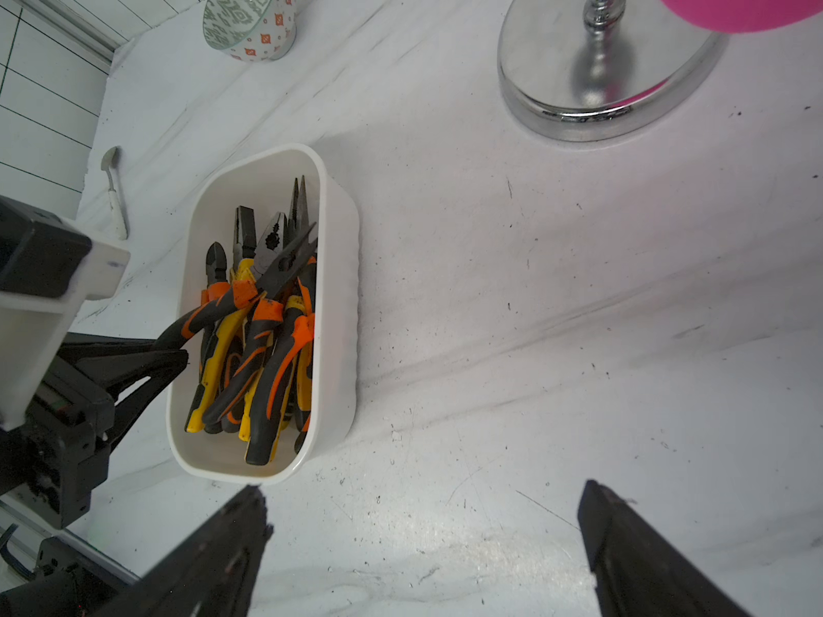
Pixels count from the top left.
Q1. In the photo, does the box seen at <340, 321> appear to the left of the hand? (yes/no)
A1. Yes.

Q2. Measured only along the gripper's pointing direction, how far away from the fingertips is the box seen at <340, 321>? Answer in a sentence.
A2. Measured along the approach axis, the fingertips are short of the box seen at <340, 321> by 0.171 m.

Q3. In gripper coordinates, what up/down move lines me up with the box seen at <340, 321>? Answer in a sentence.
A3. In the gripper frame, the vertical correction needed to align with the box seen at <340, 321> is 0.039 m down.

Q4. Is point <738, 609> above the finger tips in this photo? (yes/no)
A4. No.

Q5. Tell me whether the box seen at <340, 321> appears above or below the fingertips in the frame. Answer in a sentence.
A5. In the frame, the box seen at <340, 321> is above the fingertips.

